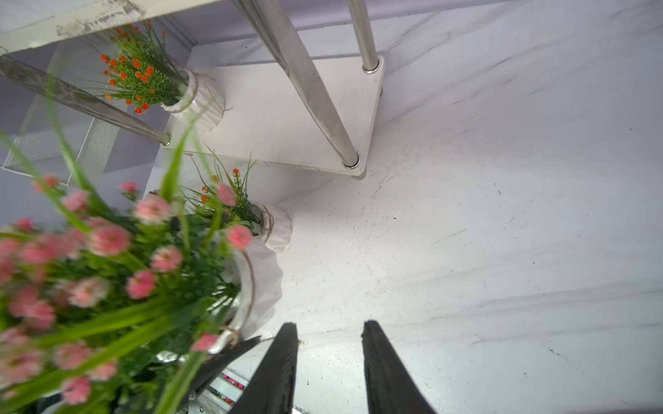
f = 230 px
**Question:** How far into the scene is point x=383, y=323, counting from the camera in centimetres?
**Answer:** 36.4 centimetres

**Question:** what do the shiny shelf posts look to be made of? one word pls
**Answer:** Metal

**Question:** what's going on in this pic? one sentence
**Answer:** A wrist or hand-held camera looks down past dark gripper fingers at a pale marbled surface, with potted flowers and a white shelf on shiny posts to the left.

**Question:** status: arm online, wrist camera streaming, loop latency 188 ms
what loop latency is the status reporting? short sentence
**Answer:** The loop latency is 188 ms.

**Question:** How far back from the lens is the orange plant at x=143, y=79 in centimetres?
**Answer:** 35.1 centimetres

**Question:** Which lies at the greater depth: point x=518, y=163 or point x=300, y=340?
**Answer:** point x=300, y=340

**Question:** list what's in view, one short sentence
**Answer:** There are pink and orange flowers in white pots, a white shelf with shiny posts, a marbled surface and two dark gripper fingers.

**Question:** For this image, determine the depth of point x=433, y=104. Report lengths in centimetres.
**Answer:** 41.4 centimetres

